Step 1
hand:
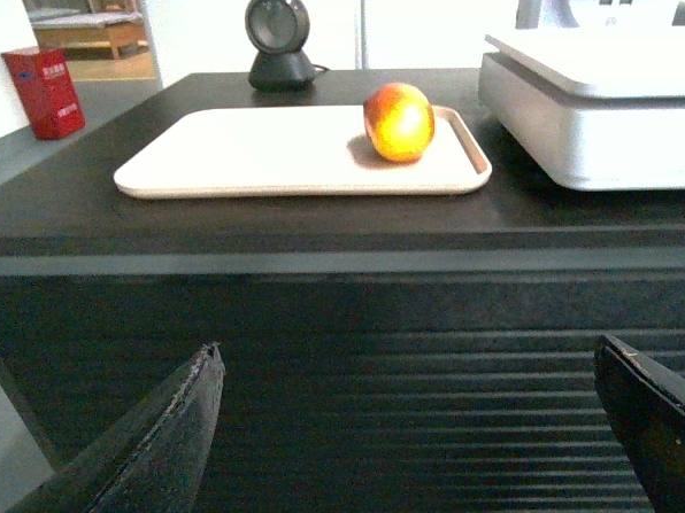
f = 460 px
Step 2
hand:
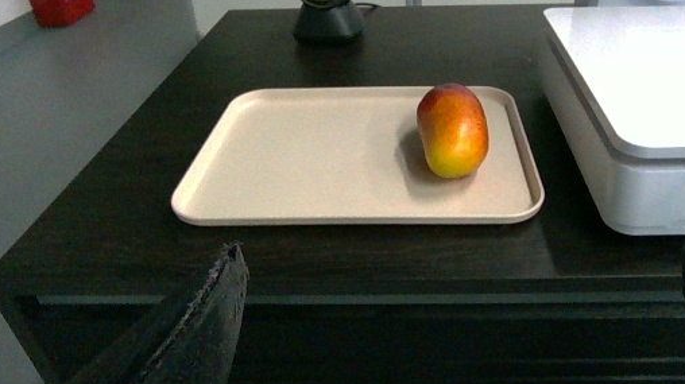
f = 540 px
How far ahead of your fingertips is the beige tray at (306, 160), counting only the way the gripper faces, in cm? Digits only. 34.2
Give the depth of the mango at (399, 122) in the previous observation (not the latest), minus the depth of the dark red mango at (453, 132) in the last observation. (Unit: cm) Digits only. -6.4
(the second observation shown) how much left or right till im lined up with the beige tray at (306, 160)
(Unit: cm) left: 10.5
